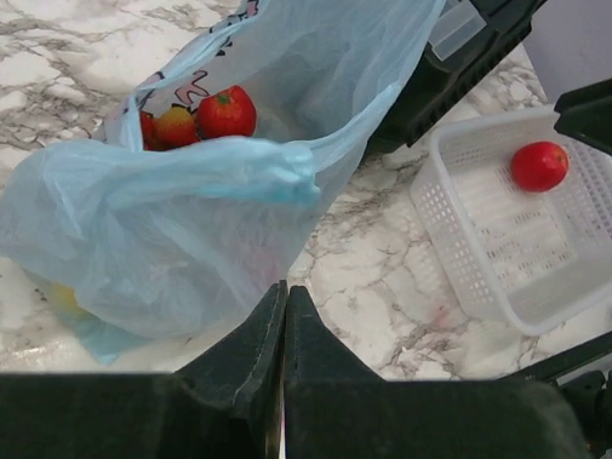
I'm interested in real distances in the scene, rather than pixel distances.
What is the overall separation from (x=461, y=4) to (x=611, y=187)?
0.404 meters

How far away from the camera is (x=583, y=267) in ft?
2.350

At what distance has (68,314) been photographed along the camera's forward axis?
16.85 inches

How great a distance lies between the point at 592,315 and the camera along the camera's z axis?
0.725m

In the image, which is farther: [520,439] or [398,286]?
[398,286]

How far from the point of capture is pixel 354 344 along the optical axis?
21.19 inches

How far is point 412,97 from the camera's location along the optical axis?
468mm

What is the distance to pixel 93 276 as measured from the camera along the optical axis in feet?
1.002

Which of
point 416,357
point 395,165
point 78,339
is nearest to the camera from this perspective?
point 78,339

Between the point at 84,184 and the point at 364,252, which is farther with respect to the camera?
the point at 364,252

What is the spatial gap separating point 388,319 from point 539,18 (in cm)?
70.0

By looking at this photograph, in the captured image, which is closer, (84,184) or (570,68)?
(84,184)

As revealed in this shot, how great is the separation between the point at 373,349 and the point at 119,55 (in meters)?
0.445

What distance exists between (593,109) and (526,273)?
1.578 ft

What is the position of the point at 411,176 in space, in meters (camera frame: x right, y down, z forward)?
(0.147, -0.074, 0.664)

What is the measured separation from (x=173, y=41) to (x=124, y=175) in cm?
37.7

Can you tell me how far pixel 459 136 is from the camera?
1.947 ft

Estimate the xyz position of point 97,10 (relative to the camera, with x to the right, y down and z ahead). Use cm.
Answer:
(-24.1, -25.3, 54.8)

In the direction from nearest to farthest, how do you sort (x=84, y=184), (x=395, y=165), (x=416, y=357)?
(x=84, y=184) → (x=416, y=357) → (x=395, y=165)

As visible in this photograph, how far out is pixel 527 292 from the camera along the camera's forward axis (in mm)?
662

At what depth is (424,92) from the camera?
461 millimetres

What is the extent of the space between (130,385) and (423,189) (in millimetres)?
598

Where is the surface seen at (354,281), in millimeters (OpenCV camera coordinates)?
(58, 62, 567)
